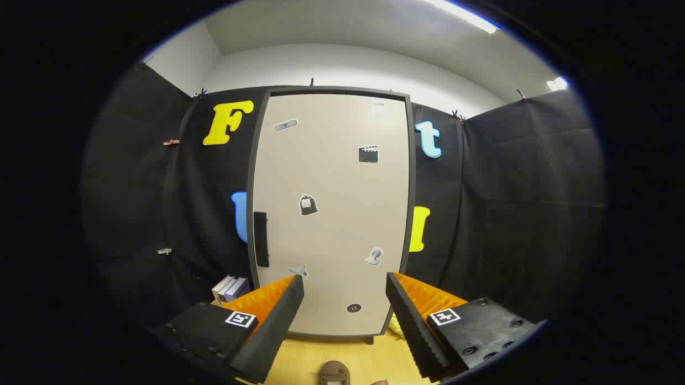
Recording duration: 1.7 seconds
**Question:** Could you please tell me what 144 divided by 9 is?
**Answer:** 144 divided by 9 is 16.

**Question:** Camera distance of the white wall seen at (x=346, y=68)? Answer in cm.
**Answer:** 97.0

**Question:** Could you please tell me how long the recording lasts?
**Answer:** 1.7 seconds

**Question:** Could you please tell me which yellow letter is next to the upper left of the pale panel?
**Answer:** A yellow letter F is next to the upper left of the panel.

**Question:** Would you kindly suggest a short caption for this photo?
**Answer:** Gripper facing a pale panel with stickers

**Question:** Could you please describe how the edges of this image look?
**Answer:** The edges are black, with a rounded fisheye-style view in the middle.

**Question:** Which is nearer to us in this shot, the dark vertical handle seen at (x=260, y=239) or the spot at pixel (x=463, y=269)?
**Answer:** dark vertical handle seen at (x=260, y=239)

**Question:** Checking: how far is the point seen at (x=331, y=214) from my camera right now? Answer in cm.
**Answer:** 36.6

